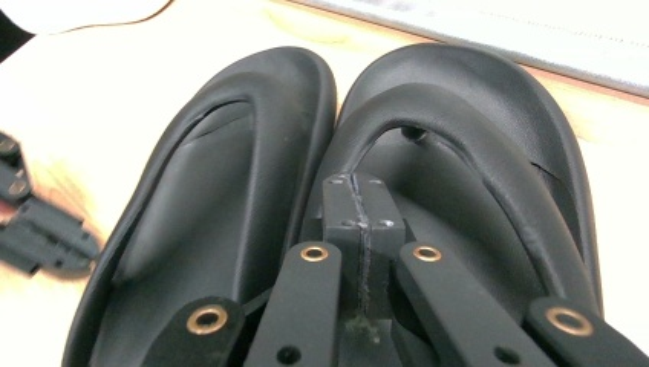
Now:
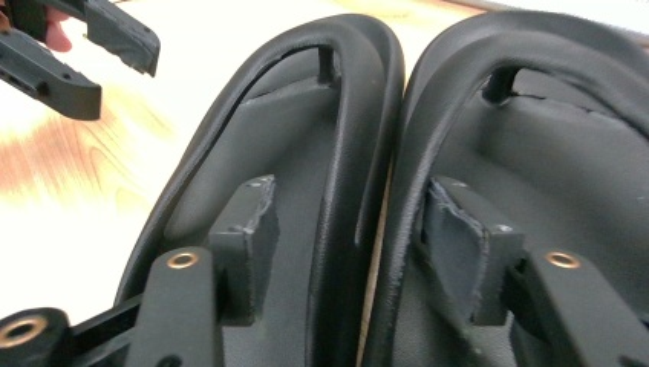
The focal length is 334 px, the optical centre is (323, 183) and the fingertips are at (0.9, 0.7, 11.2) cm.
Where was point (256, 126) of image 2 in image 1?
[199, 166]
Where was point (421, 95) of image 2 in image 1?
[338, 142]
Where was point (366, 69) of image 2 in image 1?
[278, 128]
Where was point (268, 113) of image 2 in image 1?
[211, 152]
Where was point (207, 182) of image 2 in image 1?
[153, 224]
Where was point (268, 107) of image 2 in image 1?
[211, 146]
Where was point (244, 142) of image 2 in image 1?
[192, 184]
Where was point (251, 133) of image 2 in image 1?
[195, 174]
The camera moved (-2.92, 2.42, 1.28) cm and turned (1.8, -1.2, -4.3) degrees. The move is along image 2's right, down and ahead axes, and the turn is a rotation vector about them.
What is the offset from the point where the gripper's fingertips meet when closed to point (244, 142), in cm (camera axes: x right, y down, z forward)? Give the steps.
Same point in image 1: (192, 184)
Lens distortion: small
Without the rotation = (192, 184) rotated by (-1.8, 1.2, 4.3) degrees = (200, 185)
Shift in x = 200 - 244 = -44 px
Pixels from centre = 200 - 323 = -123 px
Depth = (focal length * move right - pixels from centre * move ahead) / shift = (334 * (-2.92) - (-123) * 1.28) / (-44) = (-975.28 - (-157.44)) / (-44) = -817.84 / (-44) = 18.6 cm
Right of the camera = (x - centre x) * depth / focal length = (244 - 323) * 18.6 / 334 = -4.4 cm
Down from the camera = (y - centre y) * depth / focal length = (142 - 183) * 18.6 / 334 = -2.3 cm
From the fingertips = (right, down, depth) - fingertips = (-4.4, -2.3, 18.6) - (0.9, 0.7, 11.2) = (-5.3, -3.0, 7.4) cm
Would closing now pinch that exact spot? no
